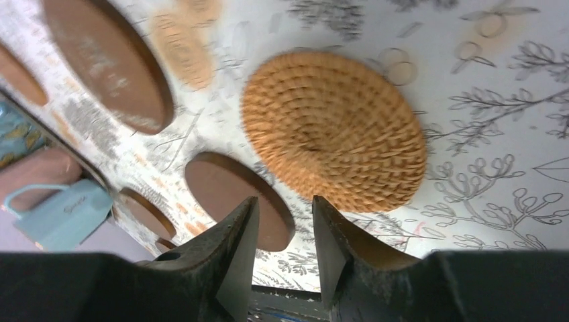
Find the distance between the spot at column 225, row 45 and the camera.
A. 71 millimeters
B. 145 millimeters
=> B. 145 millimeters
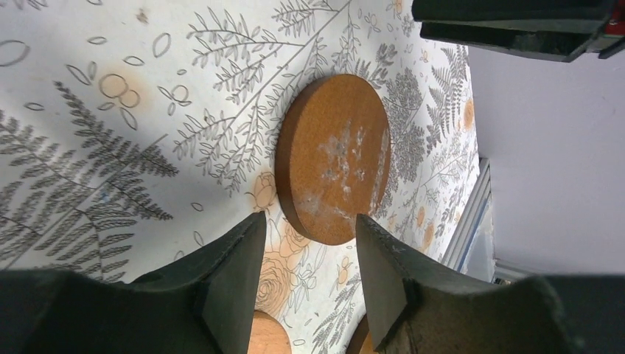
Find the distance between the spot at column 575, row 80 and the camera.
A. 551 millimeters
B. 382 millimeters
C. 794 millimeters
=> B. 382 millimeters
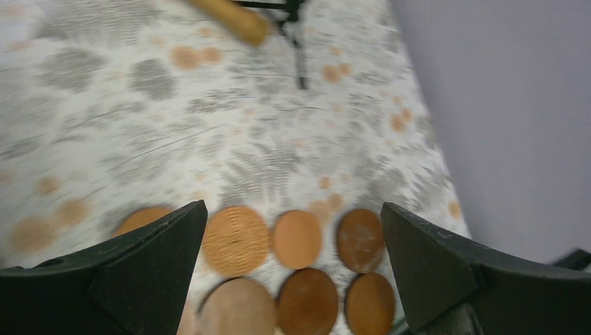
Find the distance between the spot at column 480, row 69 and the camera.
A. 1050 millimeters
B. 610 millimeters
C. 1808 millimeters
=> B. 610 millimeters
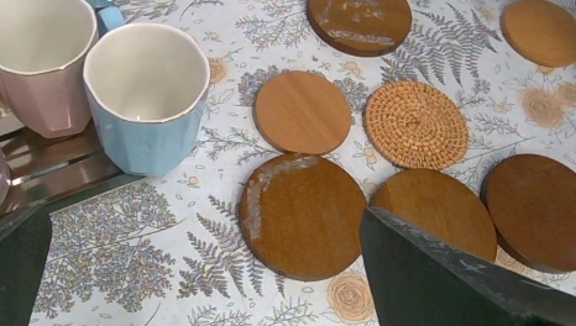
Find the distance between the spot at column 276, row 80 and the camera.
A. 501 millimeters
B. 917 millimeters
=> A. 501 millimeters
